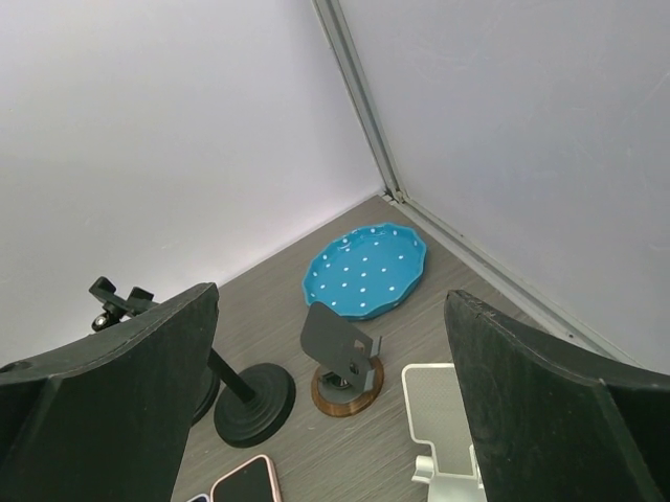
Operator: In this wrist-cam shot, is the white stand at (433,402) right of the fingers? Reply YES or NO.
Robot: YES
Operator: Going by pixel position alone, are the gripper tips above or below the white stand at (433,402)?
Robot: above
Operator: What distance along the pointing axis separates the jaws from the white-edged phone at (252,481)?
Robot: 0.7 cm
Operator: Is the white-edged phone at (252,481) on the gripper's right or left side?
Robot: left
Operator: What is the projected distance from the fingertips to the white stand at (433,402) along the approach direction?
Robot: 3.3 cm
